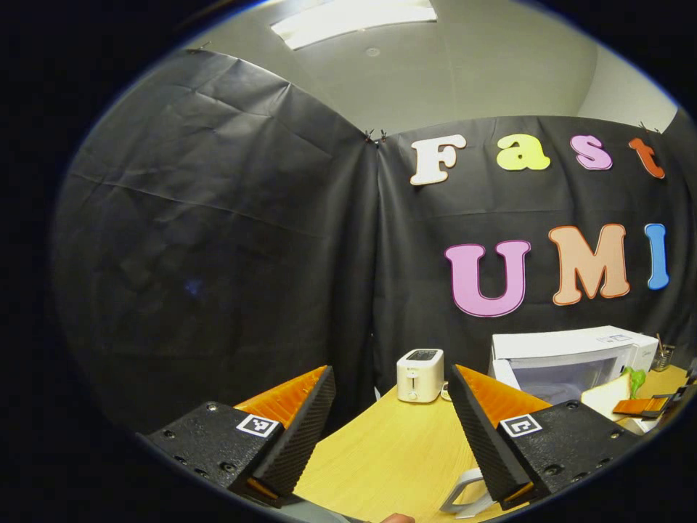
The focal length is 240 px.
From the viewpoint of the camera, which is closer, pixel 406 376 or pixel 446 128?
pixel 406 376

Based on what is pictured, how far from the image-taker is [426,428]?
15.89 inches

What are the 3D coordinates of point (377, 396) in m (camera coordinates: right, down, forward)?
(0.095, 0.660, 0.838)

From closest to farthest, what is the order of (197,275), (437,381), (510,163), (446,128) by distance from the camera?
(197,275) → (437,381) → (510,163) → (446,128)

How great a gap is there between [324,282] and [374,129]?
1101 millimetres

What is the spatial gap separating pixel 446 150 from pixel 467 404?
1097mm

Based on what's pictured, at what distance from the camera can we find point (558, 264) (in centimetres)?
52.0

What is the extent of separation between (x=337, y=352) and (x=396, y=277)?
392 mm

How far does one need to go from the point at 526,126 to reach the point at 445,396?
4.213ft

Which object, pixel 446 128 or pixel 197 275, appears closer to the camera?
pixel 197 275

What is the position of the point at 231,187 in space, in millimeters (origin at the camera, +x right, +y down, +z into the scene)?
(-293, -201, 488)

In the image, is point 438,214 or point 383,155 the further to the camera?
point 383,155

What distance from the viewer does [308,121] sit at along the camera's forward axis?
713 mm

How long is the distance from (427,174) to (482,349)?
83.8 cm

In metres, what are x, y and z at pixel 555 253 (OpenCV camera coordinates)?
(0.662, -0.036, 0.533)

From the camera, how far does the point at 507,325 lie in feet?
2.00

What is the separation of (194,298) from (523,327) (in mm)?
915

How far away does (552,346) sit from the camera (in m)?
0.32

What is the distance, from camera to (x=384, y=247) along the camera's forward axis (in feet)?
3.04

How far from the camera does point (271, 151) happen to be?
0.59 metres

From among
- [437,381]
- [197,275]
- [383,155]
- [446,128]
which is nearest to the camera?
[197,275]

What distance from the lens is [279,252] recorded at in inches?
23.35

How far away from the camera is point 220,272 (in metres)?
0.46
